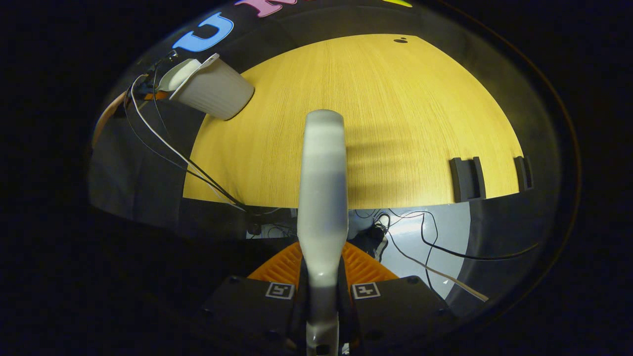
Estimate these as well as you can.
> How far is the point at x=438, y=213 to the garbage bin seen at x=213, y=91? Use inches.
Approx. 52.4 inches
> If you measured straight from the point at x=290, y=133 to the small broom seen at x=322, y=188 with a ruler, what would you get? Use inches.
Approx. 10.1 inches
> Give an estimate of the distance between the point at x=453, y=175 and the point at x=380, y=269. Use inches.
Approx. 7.9 inches
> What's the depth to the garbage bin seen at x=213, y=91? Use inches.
Approx. 12.3 inches
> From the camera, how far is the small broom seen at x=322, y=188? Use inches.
Approx. 3.9 inches
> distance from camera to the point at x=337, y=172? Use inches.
Approx. 4.0 inches
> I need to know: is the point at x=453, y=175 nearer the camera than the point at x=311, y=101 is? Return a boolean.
True
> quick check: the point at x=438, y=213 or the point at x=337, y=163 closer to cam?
The point at x=337, y=163
